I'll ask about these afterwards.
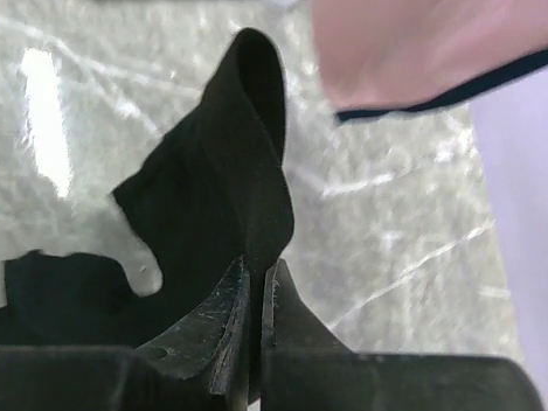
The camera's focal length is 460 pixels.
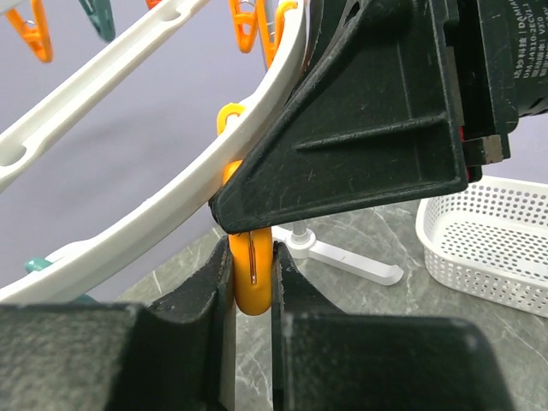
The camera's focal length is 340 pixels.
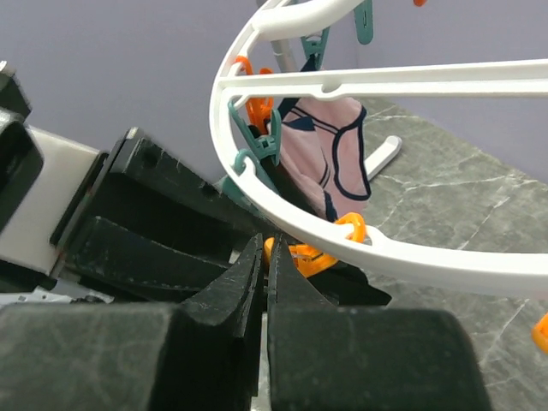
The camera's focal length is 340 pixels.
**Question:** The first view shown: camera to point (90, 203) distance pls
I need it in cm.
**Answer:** The camera depth at point (90, 203) is 32.3 cm.

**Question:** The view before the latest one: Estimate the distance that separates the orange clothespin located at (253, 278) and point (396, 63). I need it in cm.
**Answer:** distance from the orange clothespin located at (253, 278) to point (396, 63) is roughly 9.0 cm

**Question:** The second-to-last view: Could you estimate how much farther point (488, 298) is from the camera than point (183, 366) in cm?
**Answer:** Along the optical axis, point (488, 298) lies beyond point (183, 366) by 43.7 cm.

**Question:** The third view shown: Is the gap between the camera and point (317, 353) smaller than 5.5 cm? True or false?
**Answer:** True

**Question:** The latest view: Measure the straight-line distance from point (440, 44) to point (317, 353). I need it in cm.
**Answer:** The 3D distance between point (440, 44) and point (317, 353) comes to 70.1 cm.

